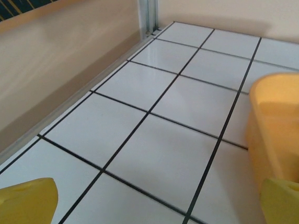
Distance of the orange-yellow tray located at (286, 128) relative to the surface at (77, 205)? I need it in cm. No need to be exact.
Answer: 25
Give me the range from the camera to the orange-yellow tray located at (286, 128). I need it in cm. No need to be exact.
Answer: 24
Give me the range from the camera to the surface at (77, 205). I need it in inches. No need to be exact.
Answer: 8
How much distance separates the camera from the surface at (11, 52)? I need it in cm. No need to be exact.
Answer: 28
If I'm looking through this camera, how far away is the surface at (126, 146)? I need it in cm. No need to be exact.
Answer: 25
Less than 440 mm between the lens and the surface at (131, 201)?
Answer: Yes.
